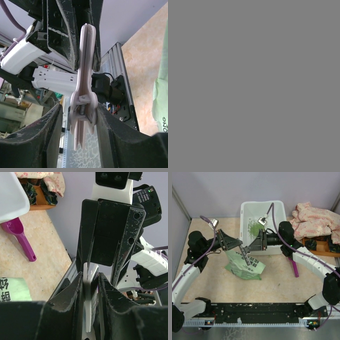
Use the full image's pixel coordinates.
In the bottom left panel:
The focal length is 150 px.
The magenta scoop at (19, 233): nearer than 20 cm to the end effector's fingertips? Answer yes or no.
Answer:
no
